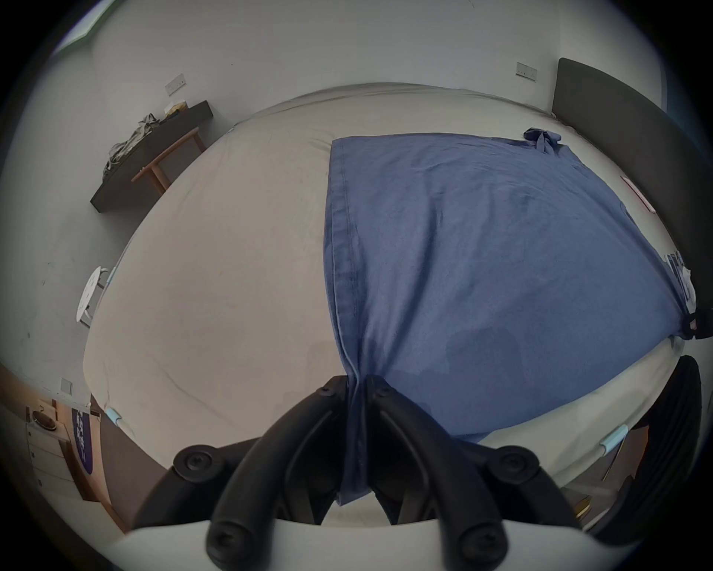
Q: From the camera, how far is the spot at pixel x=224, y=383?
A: 6 in
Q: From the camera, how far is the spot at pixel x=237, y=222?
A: 10 in
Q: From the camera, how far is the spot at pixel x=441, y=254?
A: 7 in
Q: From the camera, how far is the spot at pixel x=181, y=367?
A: 6 in
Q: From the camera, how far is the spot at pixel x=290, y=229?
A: 9 in
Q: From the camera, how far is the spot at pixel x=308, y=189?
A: 11 in
